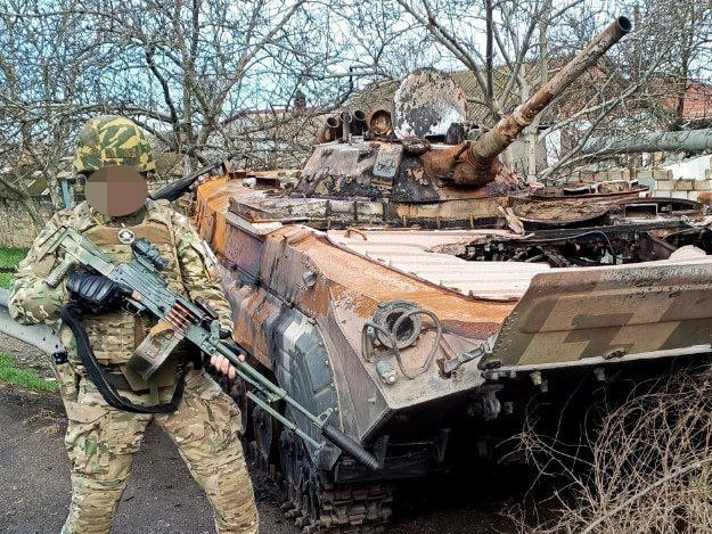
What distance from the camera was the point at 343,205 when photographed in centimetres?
596

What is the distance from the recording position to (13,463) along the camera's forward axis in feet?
19.4

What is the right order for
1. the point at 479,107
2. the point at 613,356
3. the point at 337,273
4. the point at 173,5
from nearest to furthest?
the point at 613,356
the point at 337,273
the point at 173,5
the point at 479,107

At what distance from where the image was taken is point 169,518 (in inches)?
198

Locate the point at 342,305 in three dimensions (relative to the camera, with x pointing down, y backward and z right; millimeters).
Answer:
(164, -4012, -56)

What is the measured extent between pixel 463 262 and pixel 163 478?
231cm

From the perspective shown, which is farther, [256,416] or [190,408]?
[256,416]

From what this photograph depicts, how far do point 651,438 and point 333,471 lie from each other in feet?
4.56

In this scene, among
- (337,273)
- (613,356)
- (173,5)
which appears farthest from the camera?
(173,5)

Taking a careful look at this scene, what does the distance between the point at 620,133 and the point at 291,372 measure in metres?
9.58

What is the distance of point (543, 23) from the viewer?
11387 millimetres

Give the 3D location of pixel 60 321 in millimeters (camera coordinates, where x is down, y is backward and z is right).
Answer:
(209, -3699, -1122)

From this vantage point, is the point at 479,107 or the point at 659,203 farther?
the point at 479,107

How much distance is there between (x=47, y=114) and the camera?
1226cm

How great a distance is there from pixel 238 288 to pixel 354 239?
117 centimetres

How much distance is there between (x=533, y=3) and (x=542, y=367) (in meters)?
8.95

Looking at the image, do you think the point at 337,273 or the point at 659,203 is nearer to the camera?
the point at 337,273

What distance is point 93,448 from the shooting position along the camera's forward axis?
11.9 ft

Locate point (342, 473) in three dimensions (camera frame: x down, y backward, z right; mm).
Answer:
(911, -4178, -59)

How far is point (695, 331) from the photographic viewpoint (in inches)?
138

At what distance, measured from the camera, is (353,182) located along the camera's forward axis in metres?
6.27

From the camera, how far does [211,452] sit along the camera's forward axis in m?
3.78

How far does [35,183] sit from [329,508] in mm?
18515
